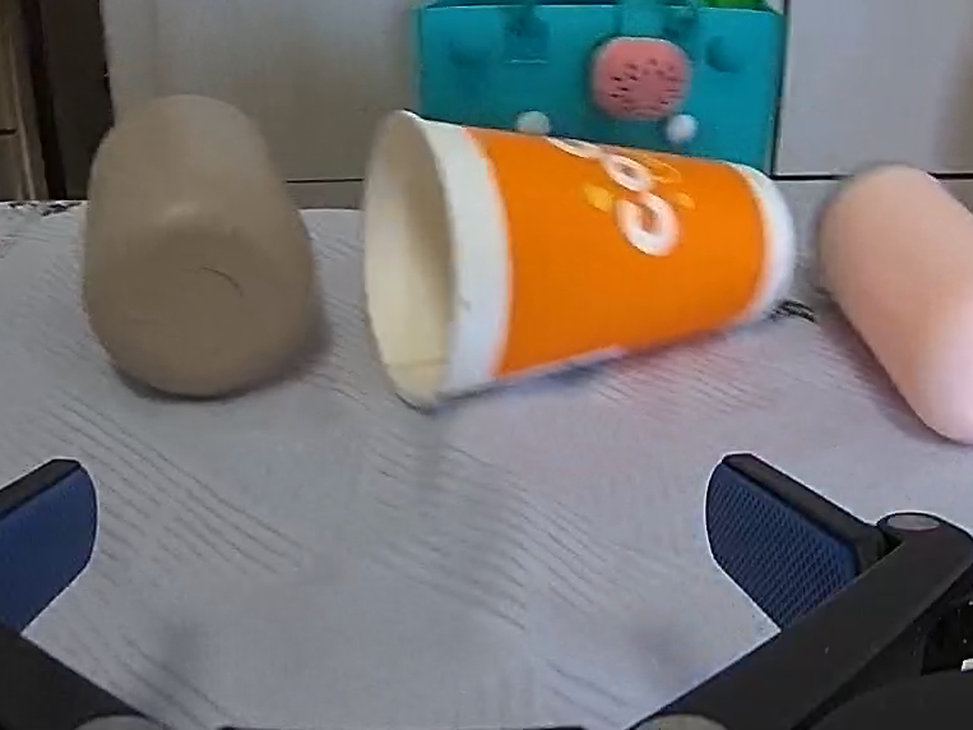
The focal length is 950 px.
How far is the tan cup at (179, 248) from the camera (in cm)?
29.7
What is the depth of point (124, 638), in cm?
20.8
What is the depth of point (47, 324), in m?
0.346
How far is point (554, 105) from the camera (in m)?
0.760
